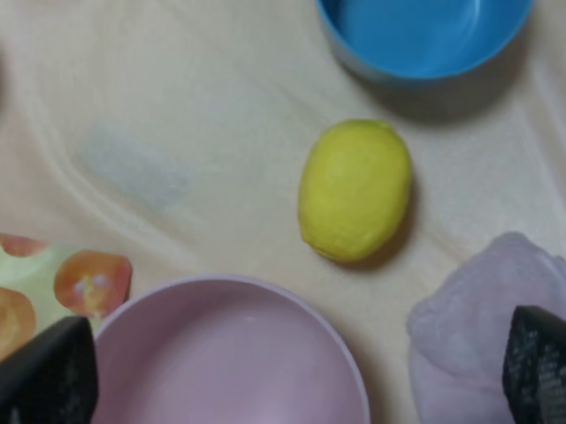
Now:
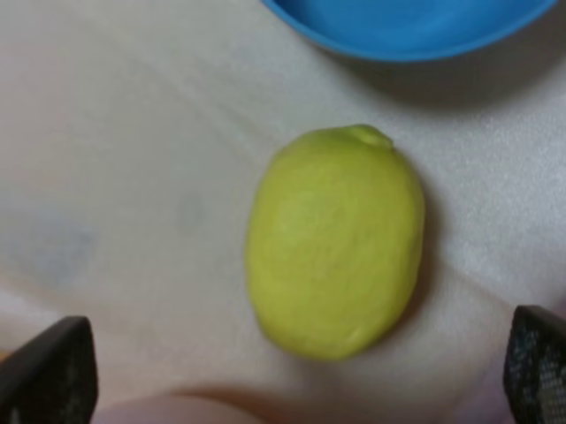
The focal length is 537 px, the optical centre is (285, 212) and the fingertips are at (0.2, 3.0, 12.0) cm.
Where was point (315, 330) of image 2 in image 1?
[343, 230]
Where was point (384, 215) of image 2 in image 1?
[390, 164]
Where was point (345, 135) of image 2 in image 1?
[370, 122]
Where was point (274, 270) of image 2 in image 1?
[323, 191]
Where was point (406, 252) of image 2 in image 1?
[401, 187]
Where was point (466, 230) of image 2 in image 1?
[434, 199]
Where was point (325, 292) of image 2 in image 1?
[353, 206]
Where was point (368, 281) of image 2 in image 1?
[378, 201]
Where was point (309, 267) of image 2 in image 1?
[344, 190]
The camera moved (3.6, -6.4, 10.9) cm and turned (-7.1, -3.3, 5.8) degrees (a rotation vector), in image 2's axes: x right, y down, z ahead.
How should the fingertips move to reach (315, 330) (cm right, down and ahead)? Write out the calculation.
In image 1: (343, 230)
Lens distortion: small
With the camera's turn undone = (343, 230) rotated by (7.1, 3.3, -5.8) degrees = (373, 156)
Disparity in y = 156 − 330 = -174 px
Pixels from centre = 156 − 212 = -56 px
Depth = (focal length × move down − pixels from centre × move ahead) ÷ disparity = (537 × (-6.4) − (-56) × 10.9) ÷ (-174) = (-3436.8 − (-610.4)) ÷ (-174) = -2826.4 ÷ (-174) = 16.2 cm
Right of the camera = (x − centre x) × depth ÷ focal length = (315 − 285) × 16.2 ÷ 537 = 0.9 cm
Down from the camera = (y − centre y) × depth ÷ focal length = (330 − 212) × 16.2 ÷ 537 = 3.6 cm
Offset = (right, down, depth) − fingertips = (0.9, 3.6, 16.2) − (0.2, 3.0, 12.0) = (0.7, 0.6, 4.2) cm
Would closing now pinch that exact spot? no
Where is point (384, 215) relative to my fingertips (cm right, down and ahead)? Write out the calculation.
In image 1: (390, 164)
Lens distortion: small
With the camera's turn undone = (390, 164) rotated by (7.1, 3.3, -5.8) degrees = (416, 82)
Disparity in y = 82 − 215 = -133 px
Pixels from centre = 82 − 212 = -130 px
Depth = (focal length × move down − pixels from centre × move ahead) ÷ disparity = (537 × (-6.4) − (-130) × 10.9) ÷ (-133) = (-3436.8 − (-1417)) ÷ (-133) = -2019.8 ÷ (-133) = 15.2 cm
Right of the camera = (x − centre x) × depth ÷ focal length = (384 − 285) × 15.2 ÷ 537 = 2.8 cm
Down from the camera = (y − centre y) × depth ÷ focal length = (215 − 212) × 15.2 ÷ 537 = 0.1 cm
Offset = (right, down, depth) − fingertips = (2.8, 0.1, 15.2) − (0.2, 3.0, 12.0) = (2.6, -2.9, 3.2) cm
Would closing now pinch that exact spot? no
